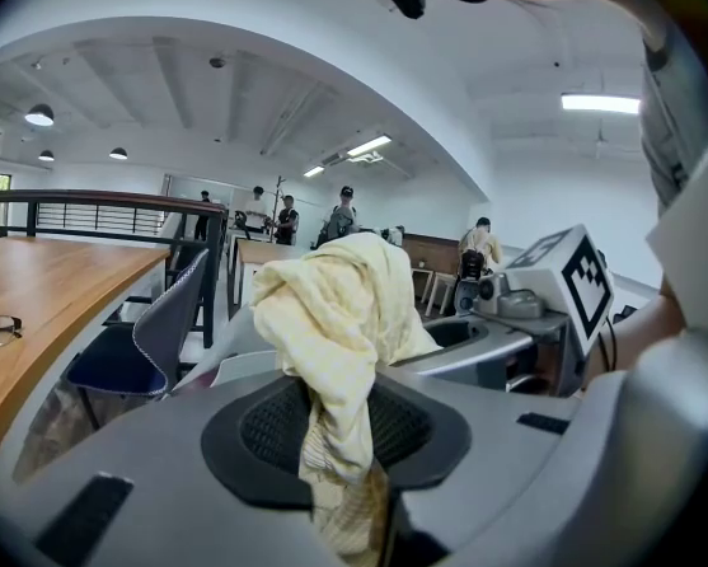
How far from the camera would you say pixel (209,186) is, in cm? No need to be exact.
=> 412 centimeters.
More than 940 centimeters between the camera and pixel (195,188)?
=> No.
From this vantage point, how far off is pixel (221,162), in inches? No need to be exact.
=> 154 inches.
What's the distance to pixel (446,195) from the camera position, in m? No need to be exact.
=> 3.11 meters.
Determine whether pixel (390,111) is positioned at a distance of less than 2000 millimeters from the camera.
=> Yes.
